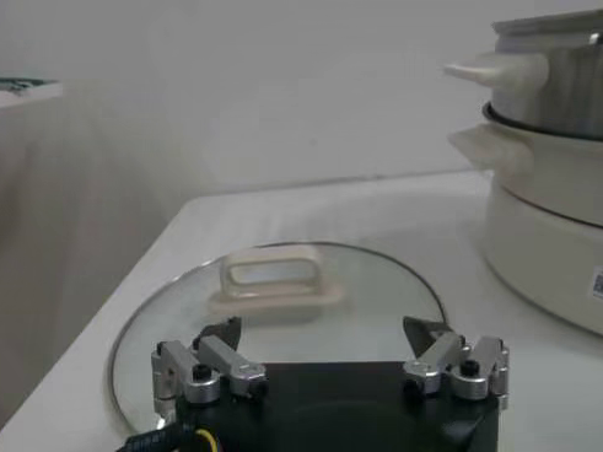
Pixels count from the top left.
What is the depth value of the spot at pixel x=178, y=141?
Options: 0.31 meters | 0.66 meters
0.66 meters
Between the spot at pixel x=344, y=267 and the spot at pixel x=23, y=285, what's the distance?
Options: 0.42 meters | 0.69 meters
0.69 meters
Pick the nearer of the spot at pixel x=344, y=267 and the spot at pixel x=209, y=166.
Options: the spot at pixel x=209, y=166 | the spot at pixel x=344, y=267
the spot at pixel x=344, y=267
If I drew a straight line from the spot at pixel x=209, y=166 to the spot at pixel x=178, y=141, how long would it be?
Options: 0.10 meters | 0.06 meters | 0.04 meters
0.06 meters
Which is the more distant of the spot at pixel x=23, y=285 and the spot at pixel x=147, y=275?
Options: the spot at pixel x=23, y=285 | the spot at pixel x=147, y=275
the spot at pixel x=23, y=285
